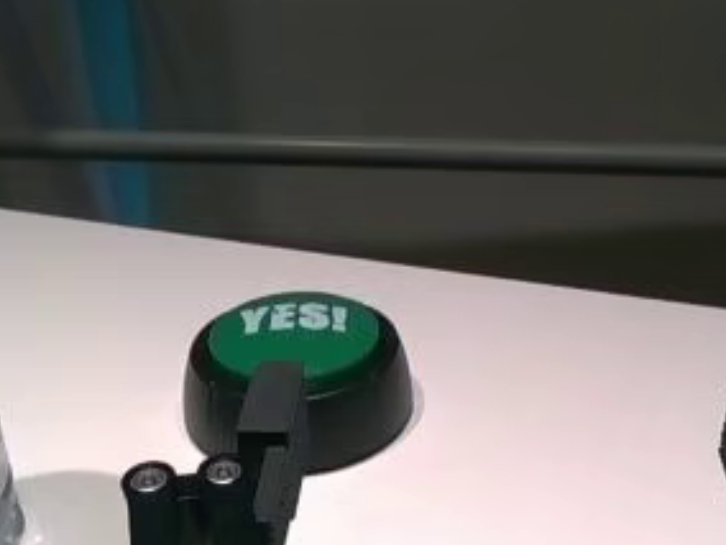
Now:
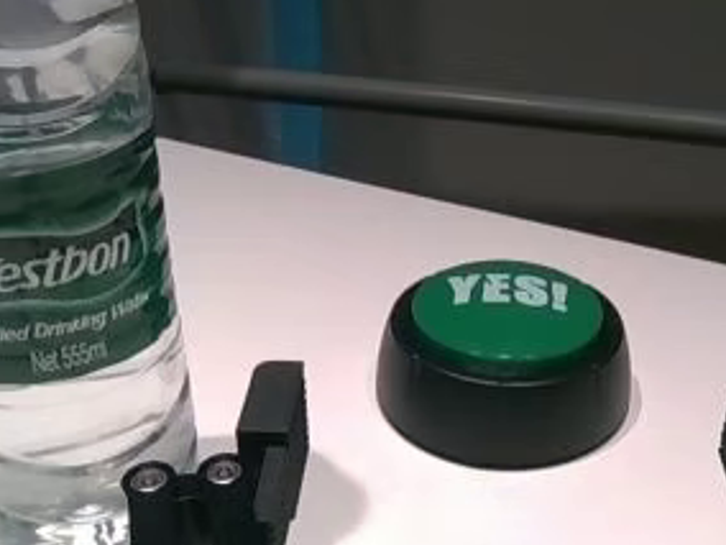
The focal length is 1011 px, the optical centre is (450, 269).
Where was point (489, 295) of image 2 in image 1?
[276, 323]
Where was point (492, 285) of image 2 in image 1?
[278, 314]
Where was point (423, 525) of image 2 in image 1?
hidden
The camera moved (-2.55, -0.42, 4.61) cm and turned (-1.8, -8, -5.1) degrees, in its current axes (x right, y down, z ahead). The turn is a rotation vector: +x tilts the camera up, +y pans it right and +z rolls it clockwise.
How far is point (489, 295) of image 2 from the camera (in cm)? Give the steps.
Same point in image 1: (276, 323)
Lens distortion: small
With the camera's turn undone = (276, 323) rotated by (1.8, 8, 5.1) degrees = (416, 281)
Parallax in x = 416 - 489 = -73 px
Pixels from centre = 416 - 450 = -34 px
Depth = (focal length · move right - pixels from centre · move ahead) / parallax = (1011 · (-2.55) - (-34) · 4.61) / (-73) = (-2578.05 - (-156.74)) / (-73) = -2421.31 / (-73) = 33.2 cm
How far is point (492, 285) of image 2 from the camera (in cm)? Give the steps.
Same point in image 1: (278, 314)
Lens distortion: small
With the camera's turn undone = (278, 314) rotated by (1.8, 8, 5.1) degrees = (419, 273)
Parallax in x = 419 - 492 = -73 px
Pixels from centre = 419 - 450 = -31 px
Depth = (focal length · move right - pixels from centre · move ahead) / parallax = (1011 · (-2.55) - (-31) · 4.61) / (-73) = (-2578.05 - (-142.91)) / (-73) = -2435.14 / (-73) = 33.4 cm
